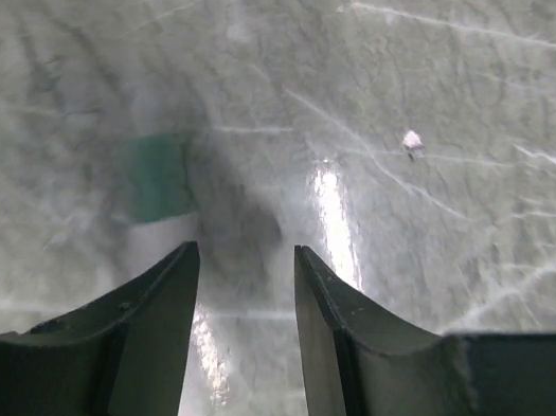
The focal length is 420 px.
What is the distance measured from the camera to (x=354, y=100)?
162mm

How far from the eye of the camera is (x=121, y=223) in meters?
0.156

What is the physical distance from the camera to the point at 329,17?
154mm

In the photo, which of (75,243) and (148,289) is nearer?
(148,289)

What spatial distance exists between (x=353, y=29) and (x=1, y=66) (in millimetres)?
126

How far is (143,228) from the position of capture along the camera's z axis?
0.517 ft

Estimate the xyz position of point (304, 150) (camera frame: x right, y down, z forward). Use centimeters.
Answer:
(1.0, -2.2, 16.3)

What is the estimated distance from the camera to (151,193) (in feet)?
0.510

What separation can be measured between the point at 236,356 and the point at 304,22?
5.37 inches

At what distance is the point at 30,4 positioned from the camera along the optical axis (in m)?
0.135

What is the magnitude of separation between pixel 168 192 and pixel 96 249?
0.036 meters

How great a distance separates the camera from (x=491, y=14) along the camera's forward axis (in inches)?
6.47

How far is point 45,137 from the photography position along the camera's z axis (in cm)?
14.4

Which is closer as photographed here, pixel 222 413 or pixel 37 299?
pixel 37 299

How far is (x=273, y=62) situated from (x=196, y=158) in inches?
1.80

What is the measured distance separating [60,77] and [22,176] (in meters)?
0.038

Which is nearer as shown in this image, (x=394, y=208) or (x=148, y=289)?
(x=148, y=289)

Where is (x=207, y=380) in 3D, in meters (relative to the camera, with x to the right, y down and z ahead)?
(-0.030, 0.074, 0.176)

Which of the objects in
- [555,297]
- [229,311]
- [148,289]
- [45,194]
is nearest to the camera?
[148,289]

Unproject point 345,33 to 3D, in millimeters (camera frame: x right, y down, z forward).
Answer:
(25, -66, 156)

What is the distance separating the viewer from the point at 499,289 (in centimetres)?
19.3

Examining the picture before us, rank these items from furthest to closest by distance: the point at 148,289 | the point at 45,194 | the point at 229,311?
the point at 229,311 > the point at 45,194 > the point at 148,289

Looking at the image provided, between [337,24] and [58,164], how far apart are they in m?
0.115
